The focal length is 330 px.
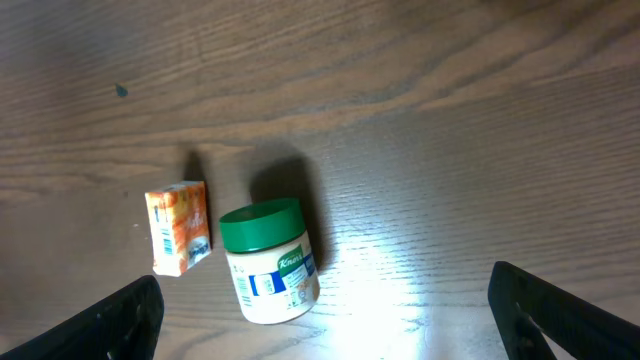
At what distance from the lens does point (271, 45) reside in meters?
0.264

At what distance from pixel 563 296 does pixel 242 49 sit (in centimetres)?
26.9

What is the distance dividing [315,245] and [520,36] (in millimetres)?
220

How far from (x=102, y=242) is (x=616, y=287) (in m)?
0.474

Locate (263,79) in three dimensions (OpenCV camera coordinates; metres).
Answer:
(-0.045, -0.083, 0.272)

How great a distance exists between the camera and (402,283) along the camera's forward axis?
0.273 metres

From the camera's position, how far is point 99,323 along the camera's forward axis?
70 mm

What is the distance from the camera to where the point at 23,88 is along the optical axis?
34.9 centimetres

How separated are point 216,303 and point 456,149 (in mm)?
272

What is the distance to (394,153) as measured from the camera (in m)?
0.254

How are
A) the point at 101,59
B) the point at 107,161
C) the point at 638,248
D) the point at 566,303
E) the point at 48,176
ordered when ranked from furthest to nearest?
the point at 48,176 > the point at 107,161 > the point at 101,59 > the point at 638,248 > the point at 566,303

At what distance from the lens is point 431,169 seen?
0.816 ft

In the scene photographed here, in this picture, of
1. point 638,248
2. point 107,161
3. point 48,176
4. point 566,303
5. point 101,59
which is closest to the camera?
point 566,303

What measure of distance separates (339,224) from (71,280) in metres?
0.347

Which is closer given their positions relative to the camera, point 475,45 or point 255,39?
point 475,45

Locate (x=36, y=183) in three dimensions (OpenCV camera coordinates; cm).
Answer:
(-32.7, 0.6, 37.4)

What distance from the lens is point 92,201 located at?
354 millimetres

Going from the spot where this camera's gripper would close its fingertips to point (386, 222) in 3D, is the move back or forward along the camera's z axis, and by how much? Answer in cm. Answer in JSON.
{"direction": "forward", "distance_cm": 17.2}

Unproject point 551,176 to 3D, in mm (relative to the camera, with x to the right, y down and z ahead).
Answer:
(166, -2, 227)

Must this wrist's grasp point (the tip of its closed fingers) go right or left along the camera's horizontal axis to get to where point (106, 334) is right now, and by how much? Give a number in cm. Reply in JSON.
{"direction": "left", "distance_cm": 4.7}

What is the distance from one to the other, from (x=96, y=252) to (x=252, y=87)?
0.892 ft

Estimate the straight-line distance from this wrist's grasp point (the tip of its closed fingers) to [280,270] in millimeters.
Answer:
142

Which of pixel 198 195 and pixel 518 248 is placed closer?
pixel 518 248

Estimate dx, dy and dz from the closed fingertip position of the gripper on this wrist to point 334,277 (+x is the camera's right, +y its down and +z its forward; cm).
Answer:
(1.6, 5.4, 19.5)

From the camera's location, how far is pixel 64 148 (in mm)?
350

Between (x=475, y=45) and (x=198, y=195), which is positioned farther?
(x=198, y=195)

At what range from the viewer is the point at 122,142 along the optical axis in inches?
12.85
